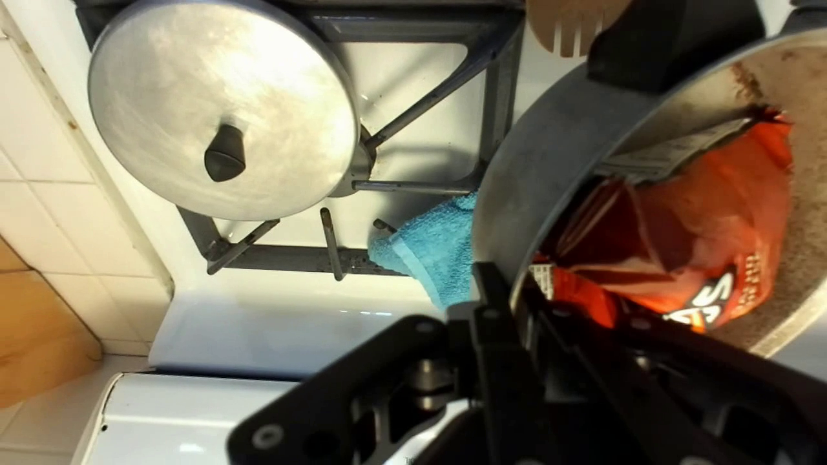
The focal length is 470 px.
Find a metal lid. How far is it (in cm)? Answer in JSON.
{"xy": [225, 115], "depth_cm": 27.1}
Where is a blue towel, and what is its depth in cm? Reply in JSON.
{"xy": [426, 250], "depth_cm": 34.3}
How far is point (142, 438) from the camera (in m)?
0.350
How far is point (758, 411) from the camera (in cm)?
9.8
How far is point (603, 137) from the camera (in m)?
0.129
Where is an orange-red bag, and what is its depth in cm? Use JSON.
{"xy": [681, 234], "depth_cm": 16.6}
